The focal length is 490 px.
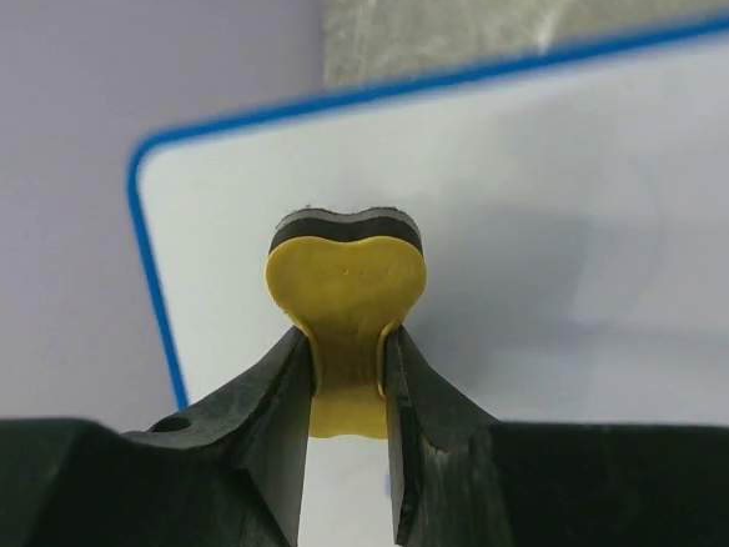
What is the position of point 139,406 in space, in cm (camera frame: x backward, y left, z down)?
(-58.2, 26.8, 15.8)

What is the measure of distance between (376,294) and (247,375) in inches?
1.49

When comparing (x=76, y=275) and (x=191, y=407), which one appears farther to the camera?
(x=76, y=275)

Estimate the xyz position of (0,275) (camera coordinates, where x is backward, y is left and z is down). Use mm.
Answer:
(-502, 374, 2)

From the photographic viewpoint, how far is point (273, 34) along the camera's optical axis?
21.47 inches

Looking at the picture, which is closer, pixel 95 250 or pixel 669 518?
pixel 669 518

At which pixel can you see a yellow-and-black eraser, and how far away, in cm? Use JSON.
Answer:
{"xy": [346, 286], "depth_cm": 12.1}

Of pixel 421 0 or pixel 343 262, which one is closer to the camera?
pixel 343 262

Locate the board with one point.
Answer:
[558, 250]

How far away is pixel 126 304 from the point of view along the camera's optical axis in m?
0.551

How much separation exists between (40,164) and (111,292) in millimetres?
149

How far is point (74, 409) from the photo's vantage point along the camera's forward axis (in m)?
0.556

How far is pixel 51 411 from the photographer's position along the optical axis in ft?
1.797

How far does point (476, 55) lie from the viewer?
289 millimetres

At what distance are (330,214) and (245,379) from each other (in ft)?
0.156

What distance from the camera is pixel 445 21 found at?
0.315 metres

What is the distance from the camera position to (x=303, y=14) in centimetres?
55.1

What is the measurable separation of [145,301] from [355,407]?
1.590 feet

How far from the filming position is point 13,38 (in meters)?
0.463
